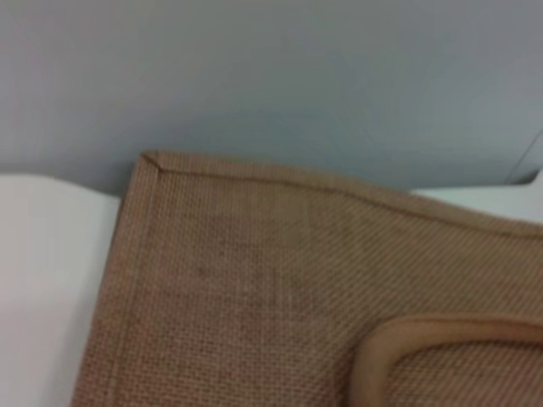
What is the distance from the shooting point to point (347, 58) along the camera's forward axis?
0.378m

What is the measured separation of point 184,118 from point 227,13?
9.0 centimetres

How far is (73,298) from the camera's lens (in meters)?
0.348

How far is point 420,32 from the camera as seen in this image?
1.216 ft

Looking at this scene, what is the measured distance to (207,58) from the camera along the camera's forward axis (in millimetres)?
361

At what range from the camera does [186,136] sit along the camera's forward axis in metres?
0.410

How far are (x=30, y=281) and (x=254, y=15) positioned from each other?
233 mm

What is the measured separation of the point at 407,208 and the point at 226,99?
166mm

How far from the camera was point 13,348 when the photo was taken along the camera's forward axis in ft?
1.060

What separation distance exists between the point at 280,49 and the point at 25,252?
228 mm

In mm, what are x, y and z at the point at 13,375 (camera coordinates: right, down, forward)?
(-151, 102, 313)

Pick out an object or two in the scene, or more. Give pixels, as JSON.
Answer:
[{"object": "handle", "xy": [441, 326]}]

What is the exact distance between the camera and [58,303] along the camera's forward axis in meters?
0.346

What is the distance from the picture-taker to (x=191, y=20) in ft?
1.110

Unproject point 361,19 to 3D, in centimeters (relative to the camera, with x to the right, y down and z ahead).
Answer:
(6.6, -12.7, 35.6)
